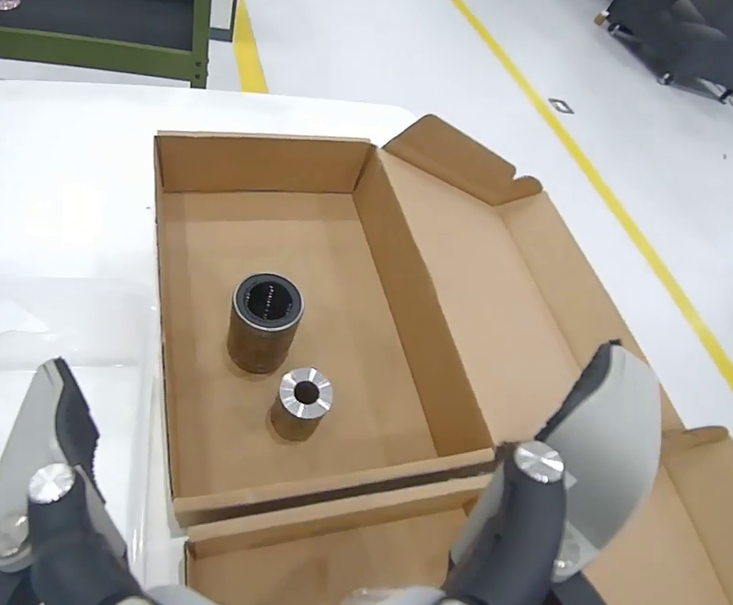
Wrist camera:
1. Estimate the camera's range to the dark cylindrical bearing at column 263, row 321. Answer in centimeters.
About 29.5 centimeters.
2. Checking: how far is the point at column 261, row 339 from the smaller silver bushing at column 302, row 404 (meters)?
Around 0.054 meters, point to point.
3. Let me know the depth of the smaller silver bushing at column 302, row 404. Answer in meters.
Approximately 0.290 meters.
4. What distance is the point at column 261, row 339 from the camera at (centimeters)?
Estimated at 30.2 centimeters.
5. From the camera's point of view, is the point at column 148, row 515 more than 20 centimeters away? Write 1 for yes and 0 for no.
1
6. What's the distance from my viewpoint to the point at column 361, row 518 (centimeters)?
Its depth is about 27.4 centimeters.
